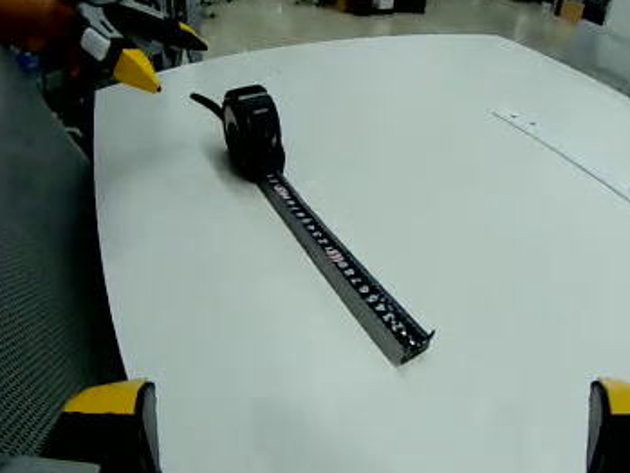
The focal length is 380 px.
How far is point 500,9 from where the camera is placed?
4.234 m

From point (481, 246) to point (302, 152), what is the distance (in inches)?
9.04

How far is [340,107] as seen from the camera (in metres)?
0.534

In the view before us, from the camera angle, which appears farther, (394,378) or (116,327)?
(116,327)

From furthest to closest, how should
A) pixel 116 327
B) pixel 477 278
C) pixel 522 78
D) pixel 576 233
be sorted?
pixel 522 78
pixel 576 233
pixel 477 278
pixel 116 327

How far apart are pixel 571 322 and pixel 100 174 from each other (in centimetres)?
52.2

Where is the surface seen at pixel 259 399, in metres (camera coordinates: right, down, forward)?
(-0.039, 0.106, 0.231)

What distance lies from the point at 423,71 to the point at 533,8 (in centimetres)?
589.2

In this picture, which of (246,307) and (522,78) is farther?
(522,78)

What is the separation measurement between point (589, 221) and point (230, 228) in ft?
1.283

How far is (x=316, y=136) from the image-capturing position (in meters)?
0.469

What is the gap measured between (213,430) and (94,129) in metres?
0.482

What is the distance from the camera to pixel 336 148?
447 millimetres

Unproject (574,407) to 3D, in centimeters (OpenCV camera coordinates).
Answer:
(18.1, 13.0, 20.8)

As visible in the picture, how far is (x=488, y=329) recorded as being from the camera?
0.265 m

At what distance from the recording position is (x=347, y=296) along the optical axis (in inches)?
11.18

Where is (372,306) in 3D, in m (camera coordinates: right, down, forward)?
(0.041, 0.050, 0.269)

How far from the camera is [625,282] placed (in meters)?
0.287

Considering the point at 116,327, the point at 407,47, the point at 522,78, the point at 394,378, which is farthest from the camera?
the point at 407,47

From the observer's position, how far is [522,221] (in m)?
0.356

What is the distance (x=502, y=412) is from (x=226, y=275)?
233 millimetres

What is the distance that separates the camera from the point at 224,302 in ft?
0.941

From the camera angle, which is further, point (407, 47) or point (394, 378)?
point (407, 47)
